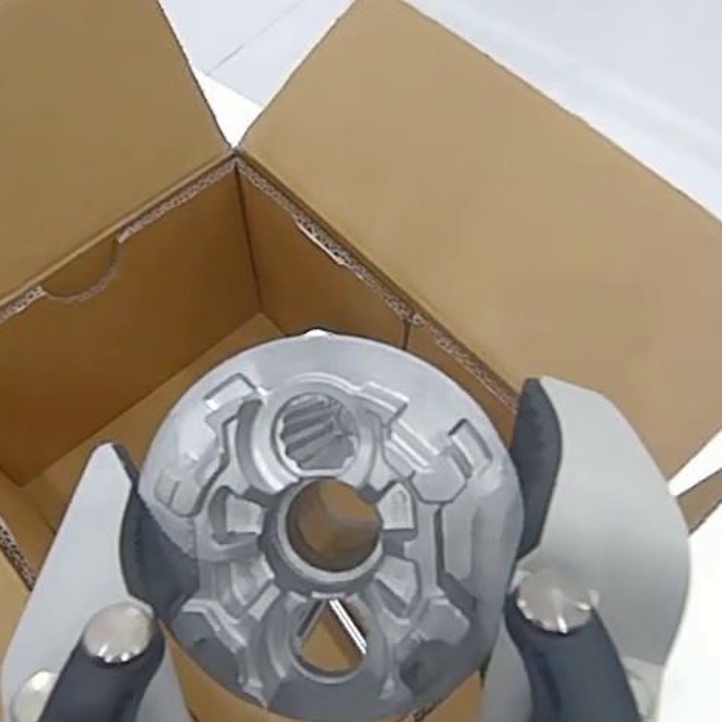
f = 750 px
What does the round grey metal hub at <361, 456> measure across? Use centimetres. About 5.1 centimetres
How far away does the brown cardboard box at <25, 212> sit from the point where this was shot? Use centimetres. About 38.9 centimetres
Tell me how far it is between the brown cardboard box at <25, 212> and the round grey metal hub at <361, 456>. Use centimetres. About 34.7 centimetres
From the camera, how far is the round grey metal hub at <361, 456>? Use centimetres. About 11.0 centimetres
